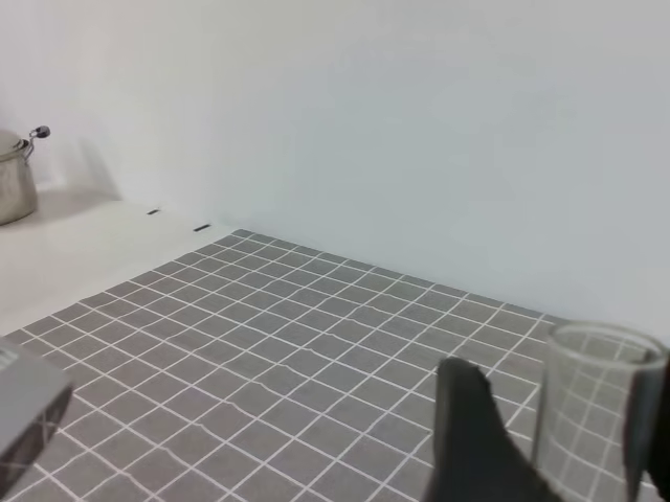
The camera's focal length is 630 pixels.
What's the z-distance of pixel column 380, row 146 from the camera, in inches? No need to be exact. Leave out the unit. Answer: 32
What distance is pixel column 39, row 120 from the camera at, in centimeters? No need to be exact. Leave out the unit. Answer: 138
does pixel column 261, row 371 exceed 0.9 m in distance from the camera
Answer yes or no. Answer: No.
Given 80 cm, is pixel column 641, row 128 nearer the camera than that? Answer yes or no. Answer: Yes.
